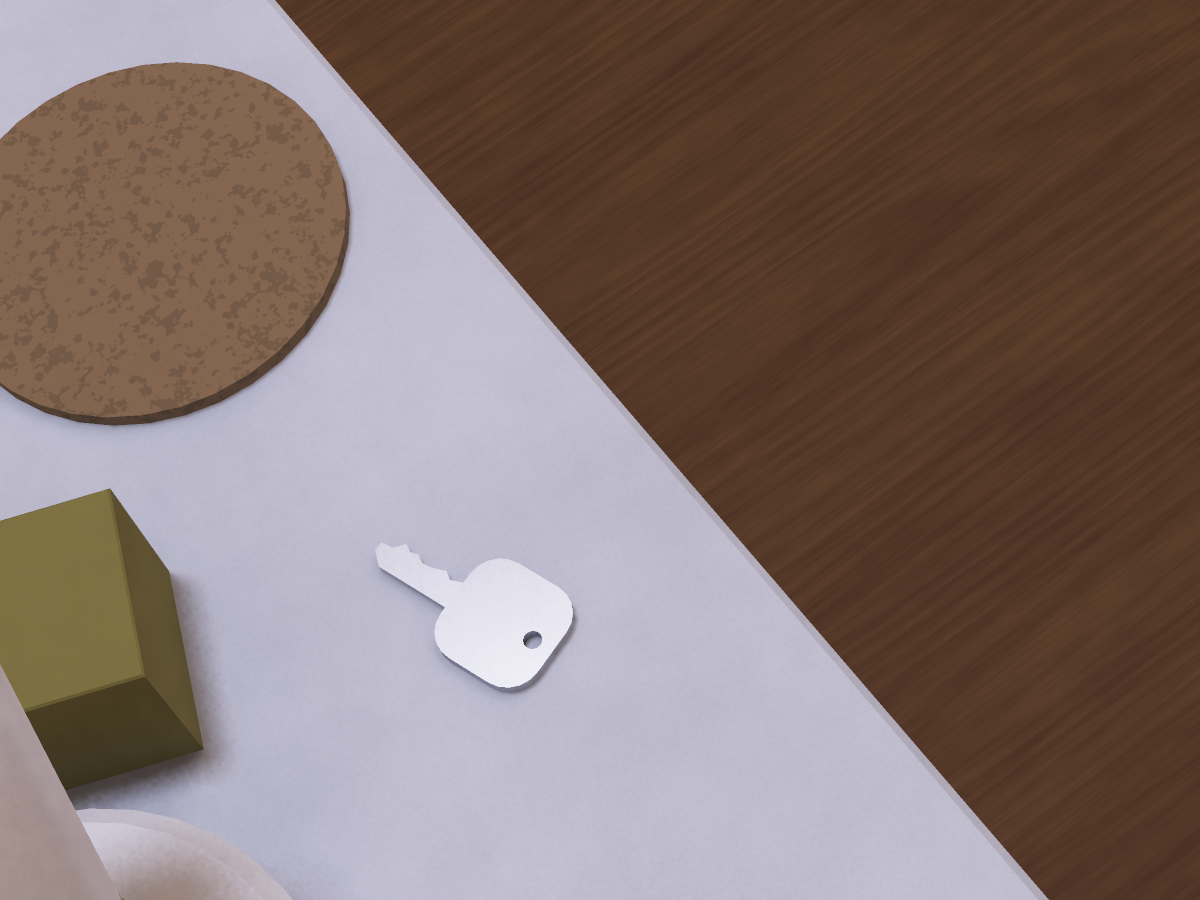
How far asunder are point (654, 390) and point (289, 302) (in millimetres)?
999

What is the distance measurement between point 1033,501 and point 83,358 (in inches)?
39.36

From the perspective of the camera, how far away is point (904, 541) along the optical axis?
1.47 m

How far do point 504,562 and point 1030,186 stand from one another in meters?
1.12

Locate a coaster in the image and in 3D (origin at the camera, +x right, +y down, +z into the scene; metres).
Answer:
(162, 241), at (-0.100, -0.048, 0.561)

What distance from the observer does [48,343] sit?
553 millimetres

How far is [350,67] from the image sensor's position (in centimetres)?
168.6

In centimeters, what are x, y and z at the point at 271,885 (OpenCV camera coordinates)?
(-6.1, 8.1, 45.9)

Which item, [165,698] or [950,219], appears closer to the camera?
[165,698]

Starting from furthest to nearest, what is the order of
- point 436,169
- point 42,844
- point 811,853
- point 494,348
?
point 436,169
point 494,348
point 811,853
point 42,844

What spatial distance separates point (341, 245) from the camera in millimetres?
554

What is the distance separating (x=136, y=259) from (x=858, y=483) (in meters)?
0.97

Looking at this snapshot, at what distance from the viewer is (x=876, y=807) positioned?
0.48m

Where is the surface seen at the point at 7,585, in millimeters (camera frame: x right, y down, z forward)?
(-116, 27, 483)

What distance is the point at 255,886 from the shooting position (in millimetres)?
457

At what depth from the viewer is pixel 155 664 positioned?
0.48 m

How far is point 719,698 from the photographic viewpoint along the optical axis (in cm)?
49.8
